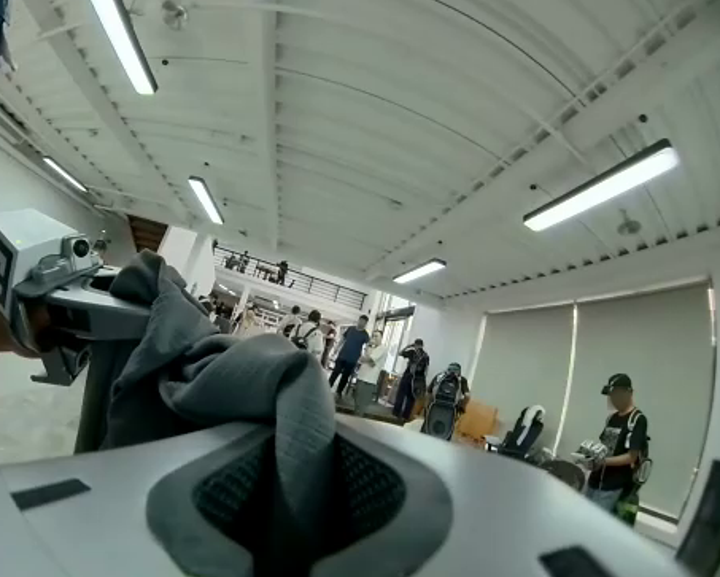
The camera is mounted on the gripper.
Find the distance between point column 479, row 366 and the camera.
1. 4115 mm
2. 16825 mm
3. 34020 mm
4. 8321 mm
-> 1. 4115 mm
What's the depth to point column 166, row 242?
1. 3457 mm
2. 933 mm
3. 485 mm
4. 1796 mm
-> 1. 3457 mm
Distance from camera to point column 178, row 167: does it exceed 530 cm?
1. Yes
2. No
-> 2. No
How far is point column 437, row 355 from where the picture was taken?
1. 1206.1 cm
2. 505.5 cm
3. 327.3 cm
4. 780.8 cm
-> 2. 505.5 cm
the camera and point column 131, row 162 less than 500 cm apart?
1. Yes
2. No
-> 1. Yes
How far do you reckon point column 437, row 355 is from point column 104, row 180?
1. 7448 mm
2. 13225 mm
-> 1. 7448 mm
